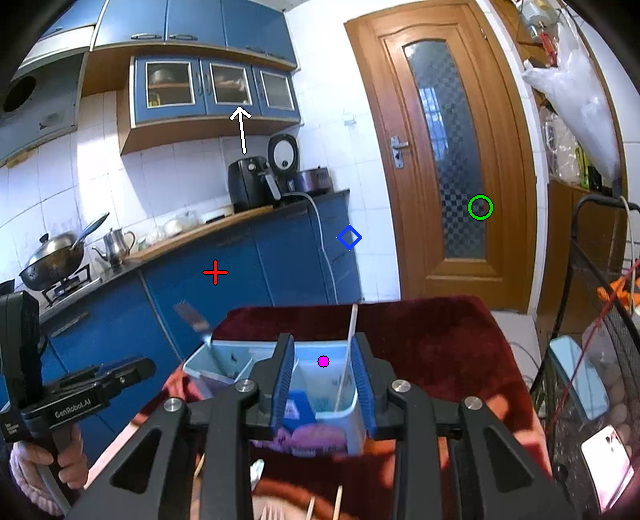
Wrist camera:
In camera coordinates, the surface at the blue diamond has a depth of one hundred fifty-four centimetres.
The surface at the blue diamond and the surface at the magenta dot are one hundred thirty-six centimetres apart.
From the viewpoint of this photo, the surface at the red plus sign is eighty-one centimetres away.
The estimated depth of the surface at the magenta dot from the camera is twenty-four centimetres.
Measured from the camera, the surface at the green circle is one hundred six centimetres away.
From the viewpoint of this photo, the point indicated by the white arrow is one hundred centimetres away.
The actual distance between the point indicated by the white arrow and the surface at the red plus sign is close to eighty-eight centimetres.
